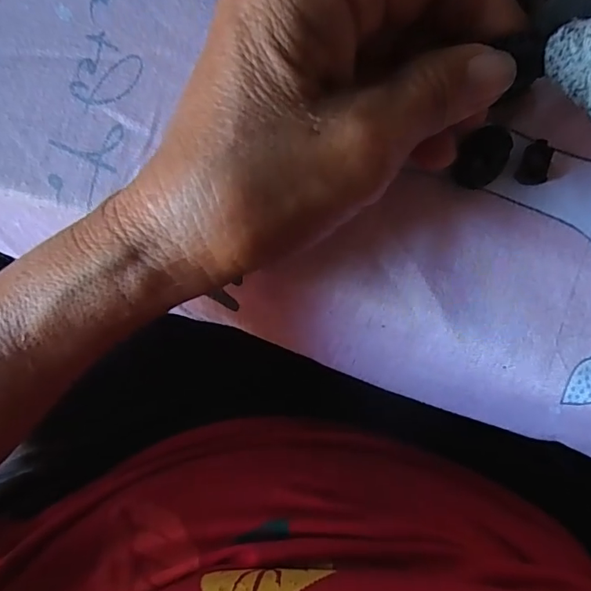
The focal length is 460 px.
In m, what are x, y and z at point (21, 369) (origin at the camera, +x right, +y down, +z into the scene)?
(-0.081, 0.022, 0.136)

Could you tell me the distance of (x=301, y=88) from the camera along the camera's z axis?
115 mm

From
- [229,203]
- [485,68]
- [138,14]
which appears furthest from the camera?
[138,14]

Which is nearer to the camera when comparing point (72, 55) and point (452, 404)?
point (72, 55)

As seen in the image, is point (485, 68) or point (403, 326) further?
point (403, 326)

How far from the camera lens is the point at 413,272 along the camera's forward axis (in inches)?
7.17

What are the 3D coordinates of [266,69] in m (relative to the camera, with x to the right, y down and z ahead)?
(-0.007, -0.054, 0.114)

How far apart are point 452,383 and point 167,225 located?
0.14m

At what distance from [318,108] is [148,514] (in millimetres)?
176

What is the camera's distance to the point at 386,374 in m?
0.21

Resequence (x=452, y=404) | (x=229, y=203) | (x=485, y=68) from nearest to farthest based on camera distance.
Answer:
(x=229, y=203) → (x=485, y=68) → (x=452, y=404)

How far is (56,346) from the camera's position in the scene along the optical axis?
0.442ft

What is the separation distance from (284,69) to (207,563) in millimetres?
169

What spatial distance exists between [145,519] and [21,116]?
0.565 feet

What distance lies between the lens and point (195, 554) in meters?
0.18

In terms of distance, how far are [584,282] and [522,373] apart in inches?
1.65

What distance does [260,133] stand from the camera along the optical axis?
114 millimetres

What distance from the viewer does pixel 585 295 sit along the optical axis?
18.1cm

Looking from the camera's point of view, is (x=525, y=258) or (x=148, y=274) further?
(x=525, y=258)

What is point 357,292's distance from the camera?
185mm

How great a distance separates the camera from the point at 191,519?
0.615ft

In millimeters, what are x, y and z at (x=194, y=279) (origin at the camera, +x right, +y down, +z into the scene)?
(-28, -4, 128)

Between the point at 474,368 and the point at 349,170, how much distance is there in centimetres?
11.1
